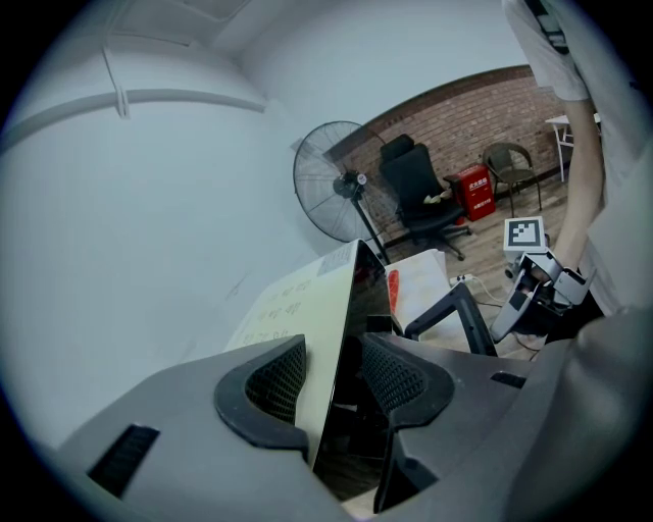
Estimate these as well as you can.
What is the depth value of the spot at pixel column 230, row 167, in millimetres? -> 592mm, roughly.
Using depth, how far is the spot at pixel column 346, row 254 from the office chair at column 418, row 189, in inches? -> approx 55in
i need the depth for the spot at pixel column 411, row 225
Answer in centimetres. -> It's 125cm away.
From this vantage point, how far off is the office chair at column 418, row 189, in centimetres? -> Roughly 115cm.
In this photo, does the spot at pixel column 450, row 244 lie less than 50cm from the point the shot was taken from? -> no
